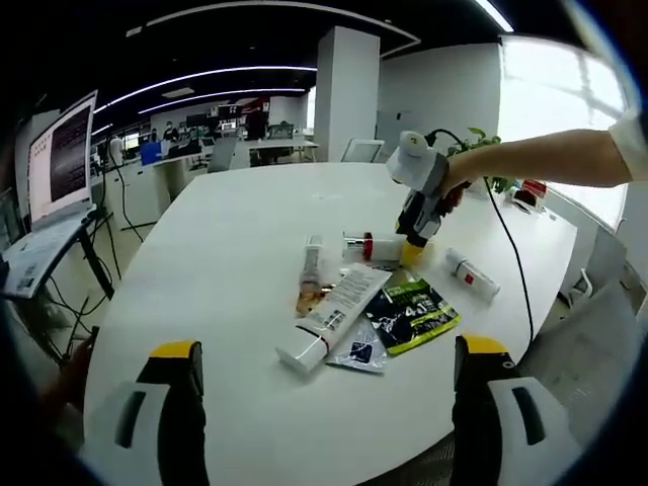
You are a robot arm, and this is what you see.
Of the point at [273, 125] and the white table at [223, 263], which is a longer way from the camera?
The point at [273, 125].
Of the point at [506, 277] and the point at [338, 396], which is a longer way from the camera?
The point at [506, 277].
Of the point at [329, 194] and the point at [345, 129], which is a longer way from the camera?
The point at [345, 129].
